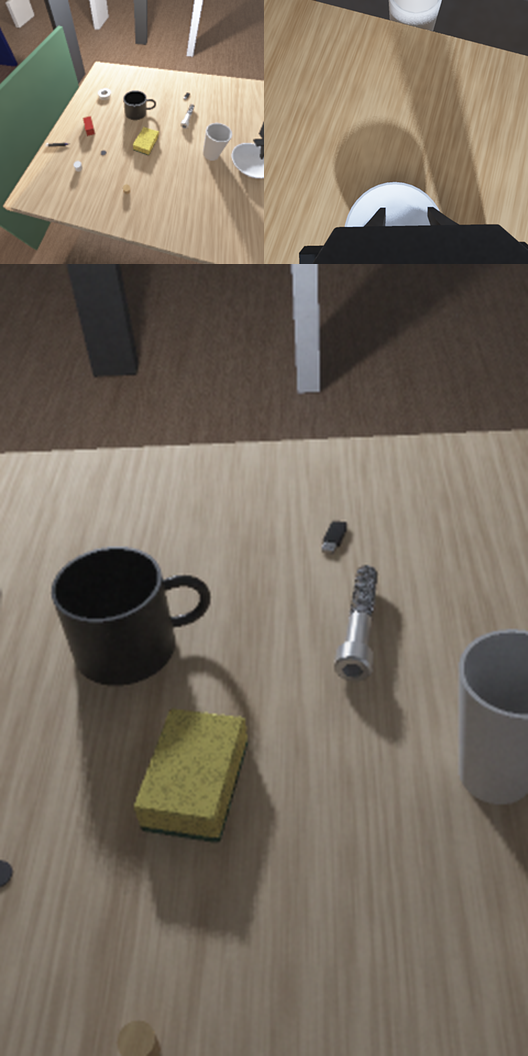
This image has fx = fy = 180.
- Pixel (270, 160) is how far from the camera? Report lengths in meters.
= 0.27
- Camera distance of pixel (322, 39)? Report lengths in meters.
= 0.30
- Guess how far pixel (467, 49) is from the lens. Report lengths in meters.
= 0.30
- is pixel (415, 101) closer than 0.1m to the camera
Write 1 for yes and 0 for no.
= 0
